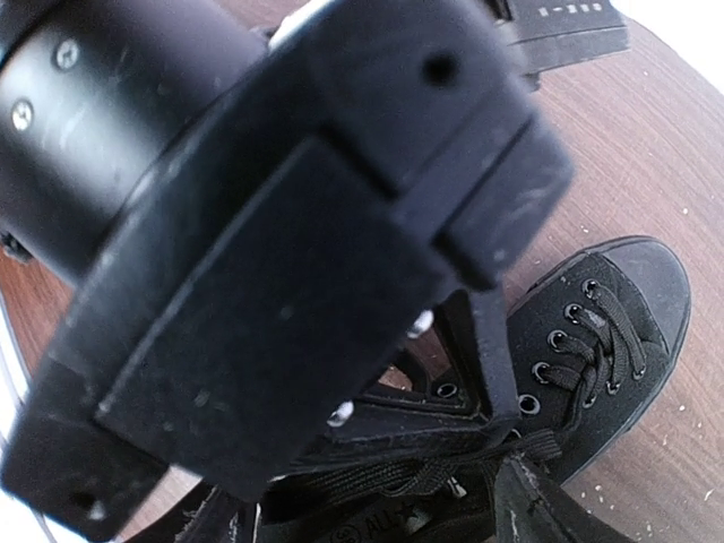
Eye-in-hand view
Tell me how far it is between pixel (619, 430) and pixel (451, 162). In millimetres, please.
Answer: 175 millimetres.
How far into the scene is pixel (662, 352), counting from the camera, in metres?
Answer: 0.141 metres.
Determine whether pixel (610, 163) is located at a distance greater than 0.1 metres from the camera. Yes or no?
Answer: Yes.
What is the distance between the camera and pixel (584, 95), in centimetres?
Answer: 26.5 centimetres.
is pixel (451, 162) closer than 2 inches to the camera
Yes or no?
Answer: Yes.
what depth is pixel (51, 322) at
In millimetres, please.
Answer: 179 millimetres.
